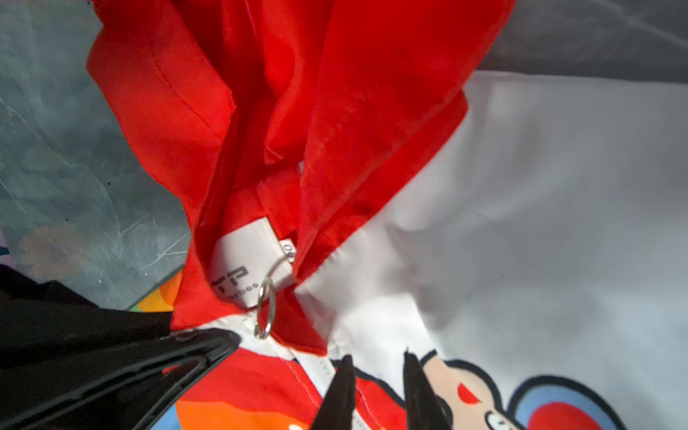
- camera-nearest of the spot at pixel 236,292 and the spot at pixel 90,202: the spot at pixel 236,292
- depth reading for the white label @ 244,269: 10.9 centimeters
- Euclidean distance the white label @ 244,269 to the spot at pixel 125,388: 6.7 centimeters
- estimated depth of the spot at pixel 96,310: 11.3 centimeters
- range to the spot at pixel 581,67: 9.2 centimeters
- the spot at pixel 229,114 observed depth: 11.9 centimeters
